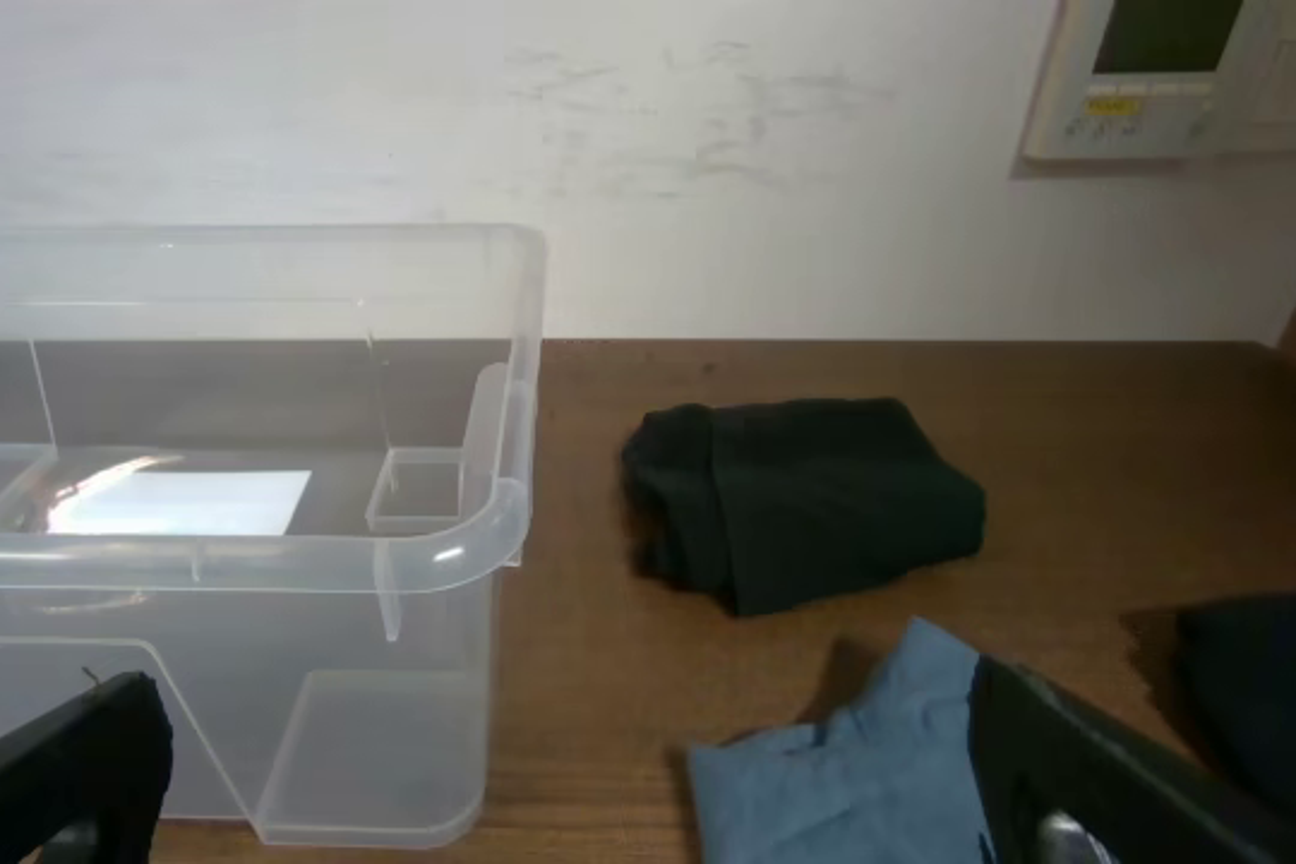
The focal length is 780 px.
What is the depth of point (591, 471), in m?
0.46
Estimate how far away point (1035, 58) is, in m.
0.51
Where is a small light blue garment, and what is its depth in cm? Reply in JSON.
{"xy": [855, 757], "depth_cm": 25.1}
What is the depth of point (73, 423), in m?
0.47
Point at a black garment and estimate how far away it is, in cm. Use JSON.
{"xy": [807, 502], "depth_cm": 35.4}
